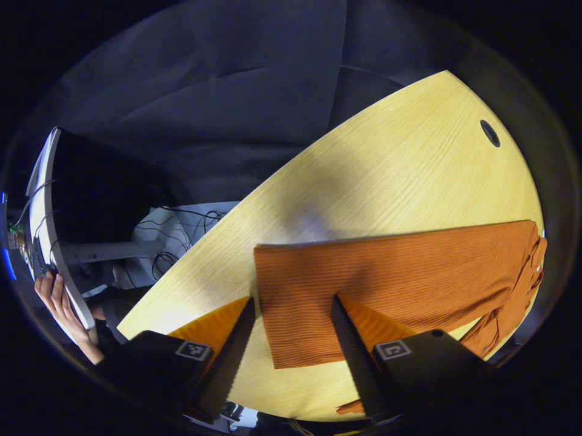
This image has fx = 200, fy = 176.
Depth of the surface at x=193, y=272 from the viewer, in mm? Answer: 117 mm
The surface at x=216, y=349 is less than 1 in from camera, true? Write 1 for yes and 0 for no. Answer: 0
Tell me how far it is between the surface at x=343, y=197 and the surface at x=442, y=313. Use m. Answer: 0.154 m
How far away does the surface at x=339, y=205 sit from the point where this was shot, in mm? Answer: 123 mm
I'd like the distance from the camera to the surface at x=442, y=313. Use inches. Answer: 4.5 in
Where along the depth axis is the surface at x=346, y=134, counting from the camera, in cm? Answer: 12.6 cm
